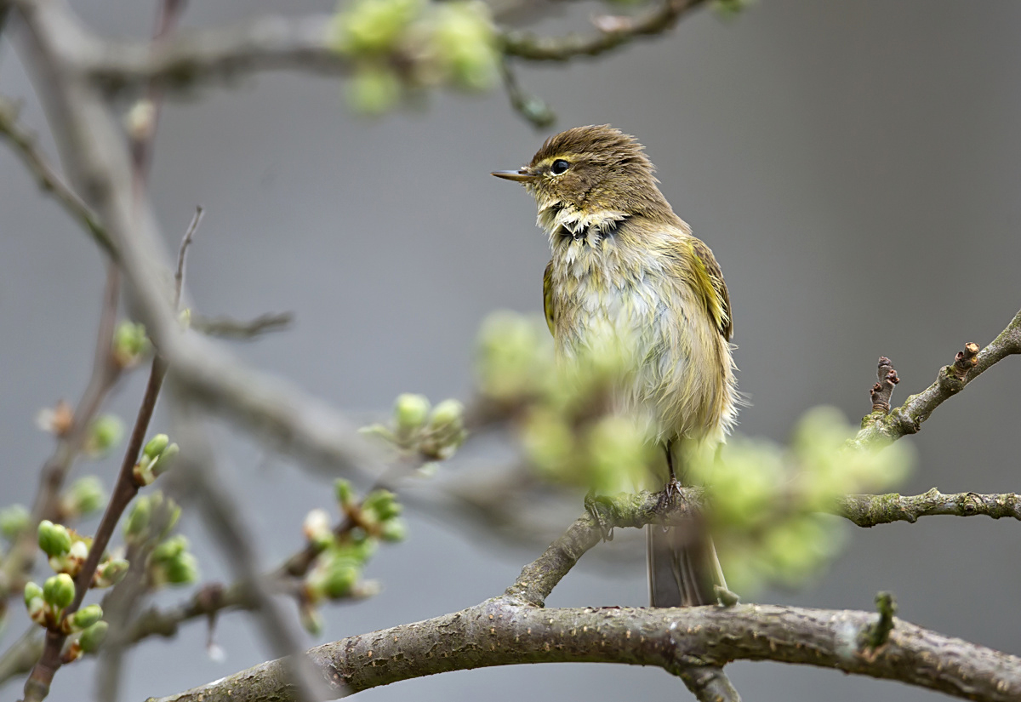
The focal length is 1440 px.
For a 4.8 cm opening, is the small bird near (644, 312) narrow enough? yes
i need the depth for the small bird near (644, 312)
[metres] 0.296 m
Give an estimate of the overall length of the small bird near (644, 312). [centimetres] 10.3 cm
